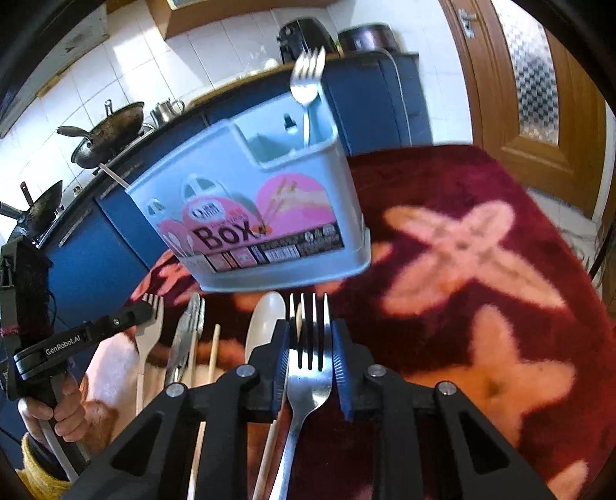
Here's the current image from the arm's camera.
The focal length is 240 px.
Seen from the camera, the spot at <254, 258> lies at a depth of 0.19m.
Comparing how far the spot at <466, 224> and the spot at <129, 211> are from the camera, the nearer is the spot at <466, 224>.
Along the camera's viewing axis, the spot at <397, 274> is 0.17m out.
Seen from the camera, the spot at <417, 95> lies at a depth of 0.98m.
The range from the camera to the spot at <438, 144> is 0.31m.
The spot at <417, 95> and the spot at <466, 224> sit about 1.32m from each other.
